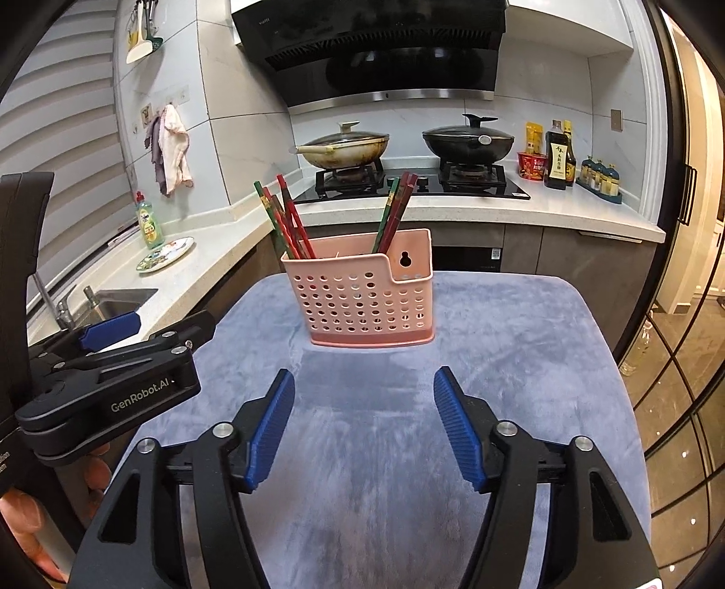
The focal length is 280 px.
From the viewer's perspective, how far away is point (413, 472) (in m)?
0.243

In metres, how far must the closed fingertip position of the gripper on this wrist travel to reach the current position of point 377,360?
0.251

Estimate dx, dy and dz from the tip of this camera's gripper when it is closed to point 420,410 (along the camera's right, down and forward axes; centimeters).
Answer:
(6.4, 8.5, 17.3)

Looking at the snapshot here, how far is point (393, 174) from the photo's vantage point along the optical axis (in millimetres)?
1018

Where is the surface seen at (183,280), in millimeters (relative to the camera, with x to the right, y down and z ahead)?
(-398, -53, 527)

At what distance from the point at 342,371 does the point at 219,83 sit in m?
0.944

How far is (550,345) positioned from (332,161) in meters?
0.805

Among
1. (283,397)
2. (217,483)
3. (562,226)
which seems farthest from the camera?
(562,226)

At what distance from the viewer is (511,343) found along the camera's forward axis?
358 mm

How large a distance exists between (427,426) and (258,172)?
101.4 cm

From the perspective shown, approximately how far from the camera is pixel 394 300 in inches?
13.74

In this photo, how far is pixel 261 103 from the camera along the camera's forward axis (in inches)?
33.51

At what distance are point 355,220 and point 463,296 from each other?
407mm

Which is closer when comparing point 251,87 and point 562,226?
point 562,226

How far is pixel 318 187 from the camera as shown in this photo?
0.932 metres

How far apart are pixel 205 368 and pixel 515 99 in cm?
142.5

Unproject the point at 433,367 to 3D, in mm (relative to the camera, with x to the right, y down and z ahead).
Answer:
(90, 82, 351)

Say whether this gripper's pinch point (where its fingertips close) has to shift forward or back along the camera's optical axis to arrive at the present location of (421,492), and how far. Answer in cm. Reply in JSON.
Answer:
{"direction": "forward", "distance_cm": 9.4}

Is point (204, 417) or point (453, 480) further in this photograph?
point (204, 417)

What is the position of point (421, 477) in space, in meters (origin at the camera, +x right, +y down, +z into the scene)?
(0.057, 0.172, 0.236)

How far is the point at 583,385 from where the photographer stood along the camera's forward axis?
272mm

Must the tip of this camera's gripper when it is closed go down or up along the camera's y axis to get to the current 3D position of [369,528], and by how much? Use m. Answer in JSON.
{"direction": "down", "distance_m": 0.172}

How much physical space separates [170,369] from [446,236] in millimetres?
743

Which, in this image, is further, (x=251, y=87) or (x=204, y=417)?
(x=251, y=87)

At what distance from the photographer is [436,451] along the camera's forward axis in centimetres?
25.8

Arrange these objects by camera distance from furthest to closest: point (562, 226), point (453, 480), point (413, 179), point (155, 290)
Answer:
point (562, 226), point (155, 290), point (413, 179), point (453, 480)

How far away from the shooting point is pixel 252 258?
722mm
